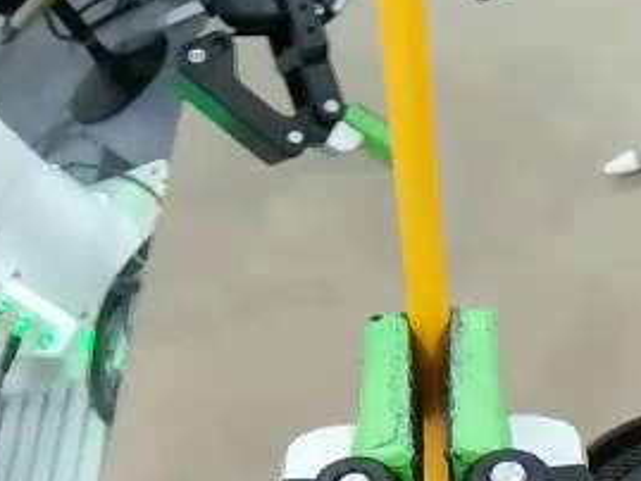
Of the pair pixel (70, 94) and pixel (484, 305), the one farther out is pixel (70, 94).
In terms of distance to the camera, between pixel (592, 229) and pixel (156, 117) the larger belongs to pixel (156, 117).
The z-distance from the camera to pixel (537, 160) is 43.3 cm.
